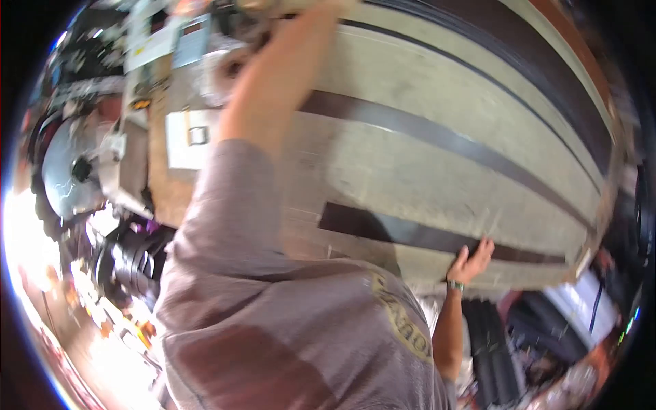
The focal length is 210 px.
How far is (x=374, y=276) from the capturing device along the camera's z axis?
263 millimetres

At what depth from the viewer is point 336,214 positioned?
17.95 inches

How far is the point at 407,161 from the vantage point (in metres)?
0.401

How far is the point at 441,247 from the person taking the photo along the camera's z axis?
18.99 inches

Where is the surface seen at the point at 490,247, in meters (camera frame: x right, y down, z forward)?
(0.447, 0.097, 0.456)

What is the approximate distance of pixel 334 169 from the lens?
0.422 m

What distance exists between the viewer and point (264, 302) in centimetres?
13.4

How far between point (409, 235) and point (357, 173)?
19.5 centimetres

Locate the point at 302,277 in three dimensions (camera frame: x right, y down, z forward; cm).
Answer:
(-2.6, 5.9, 18.8)

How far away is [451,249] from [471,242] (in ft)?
0.205

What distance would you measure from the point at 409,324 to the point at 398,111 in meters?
0.367

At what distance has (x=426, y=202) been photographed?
0.435 meters

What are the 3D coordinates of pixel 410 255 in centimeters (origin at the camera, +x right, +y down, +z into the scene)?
(20.4, 10.9, 50.1)

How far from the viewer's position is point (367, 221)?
45.9 centimetres

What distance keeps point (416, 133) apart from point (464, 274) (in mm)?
395

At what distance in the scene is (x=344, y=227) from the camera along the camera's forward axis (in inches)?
18.40
